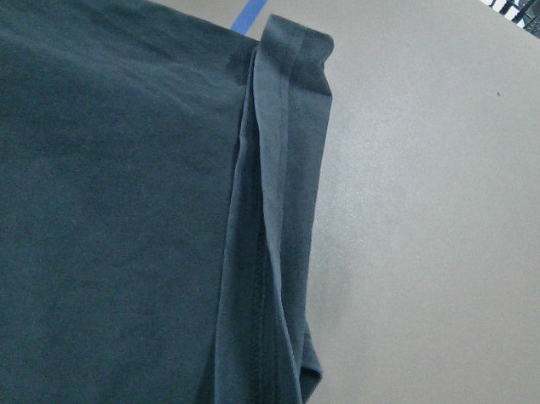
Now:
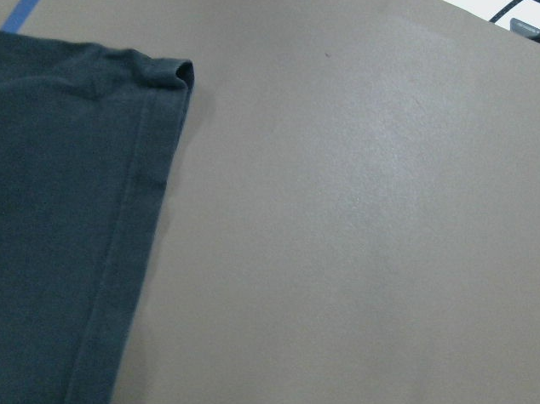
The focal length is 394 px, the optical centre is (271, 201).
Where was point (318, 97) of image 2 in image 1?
[493, 130]
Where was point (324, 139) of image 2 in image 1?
[501, 167]
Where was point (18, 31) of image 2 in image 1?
[245, 33]
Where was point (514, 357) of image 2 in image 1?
out of view
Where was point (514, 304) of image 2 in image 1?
out of view
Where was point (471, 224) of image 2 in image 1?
out of view
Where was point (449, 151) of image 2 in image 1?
out of view
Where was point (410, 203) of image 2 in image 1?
out of view
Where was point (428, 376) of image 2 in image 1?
out of view
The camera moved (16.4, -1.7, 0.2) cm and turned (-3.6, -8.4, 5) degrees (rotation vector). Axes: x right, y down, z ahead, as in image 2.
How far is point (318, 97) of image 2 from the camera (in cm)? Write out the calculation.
In image 1: (493, 130)
Lens distortion: small
Without the rotation = (493, 130) rotated by (3.6, 8.4, -5) degrees = (572, 71)
Parallax in x = 572 − 318 = 254 px
Pixels from centre = 572 − 271 = 301 px
Depth = (focal length × move right − pixels from centre × move ahead) ÷ parallax = (394 × 16.4 − 301 × 0.2) ÷ 254 = (6461.6 − 60.2) ÷ 254 = 6401.4 ÷ 254 = 25.2 cm
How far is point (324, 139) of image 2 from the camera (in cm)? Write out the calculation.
In image 1: (501, 167)
Lens distortion: small
Without the rotation = (501, 167) rotated by (3.6, 8.4, -5) degrees = (583, 112)
Parallax in x = 583 − 324 = 259 px
Pixels from centre = 583 − 271 = 312 px
Depth = (focal length × move right − pixels from centre × move ahead) ÷ parallax = (394 × 16.4 − 312 × 0.2) ÷ 259 = (6461.6 − 62.4) ÷ 259 = 6399.2 ÷ 259 = 24.7 cm
